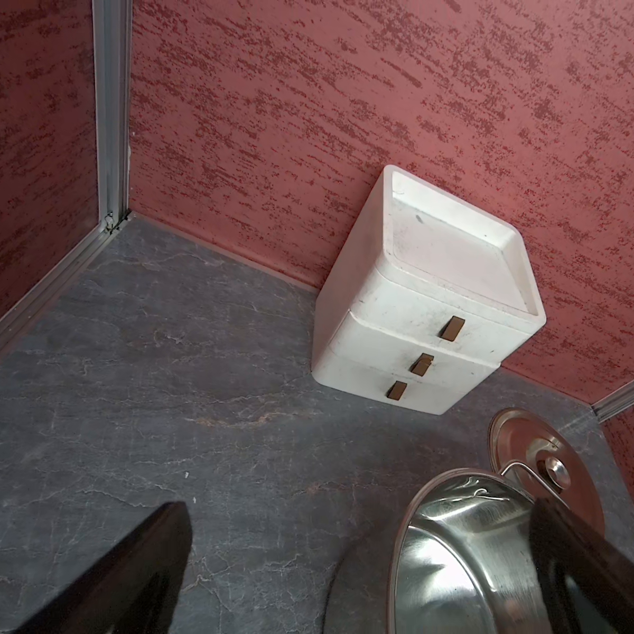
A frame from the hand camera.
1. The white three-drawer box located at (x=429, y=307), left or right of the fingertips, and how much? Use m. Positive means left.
-0.090
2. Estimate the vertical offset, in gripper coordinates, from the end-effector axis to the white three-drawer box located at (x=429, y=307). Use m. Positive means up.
-0.115
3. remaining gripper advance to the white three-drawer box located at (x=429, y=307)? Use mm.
359
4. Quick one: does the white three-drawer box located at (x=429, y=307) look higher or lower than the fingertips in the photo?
higher
